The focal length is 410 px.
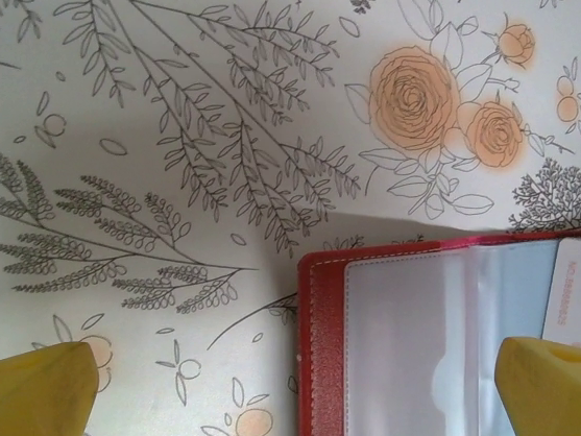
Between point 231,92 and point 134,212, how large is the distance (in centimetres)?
4.9

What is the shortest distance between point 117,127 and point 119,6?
3.6cm

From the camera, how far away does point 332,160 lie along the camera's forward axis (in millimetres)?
143

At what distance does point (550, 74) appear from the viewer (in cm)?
17.4

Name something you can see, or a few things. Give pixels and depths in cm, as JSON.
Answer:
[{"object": "wallet", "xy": [319, 377], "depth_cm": 13.7}]

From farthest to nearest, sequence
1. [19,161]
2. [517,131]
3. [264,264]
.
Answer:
[517,131], [264,264], [19,161]

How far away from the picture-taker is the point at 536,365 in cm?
8.0

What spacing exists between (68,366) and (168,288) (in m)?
0.045

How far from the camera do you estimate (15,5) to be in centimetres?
11.0

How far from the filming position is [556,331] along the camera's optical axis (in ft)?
0.559

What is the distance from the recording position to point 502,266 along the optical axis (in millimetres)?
162

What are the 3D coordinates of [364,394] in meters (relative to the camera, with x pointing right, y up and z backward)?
(0.026, -0.061, -0.141)

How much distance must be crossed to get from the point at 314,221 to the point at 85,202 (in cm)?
7.3

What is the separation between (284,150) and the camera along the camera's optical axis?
5.41 inches

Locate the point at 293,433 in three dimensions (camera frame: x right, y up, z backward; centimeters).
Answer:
(0.1, -7.6, -14.4)

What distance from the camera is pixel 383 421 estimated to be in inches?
5.63

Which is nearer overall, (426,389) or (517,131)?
(426,389)

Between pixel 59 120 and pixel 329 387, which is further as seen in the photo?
pixel 329 387
